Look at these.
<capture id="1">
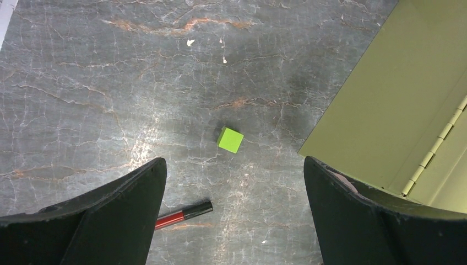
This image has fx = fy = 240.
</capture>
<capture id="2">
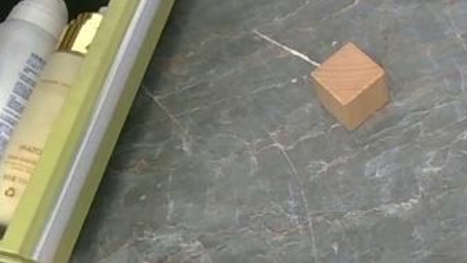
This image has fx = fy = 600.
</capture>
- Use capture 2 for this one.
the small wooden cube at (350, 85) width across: 1.5 in
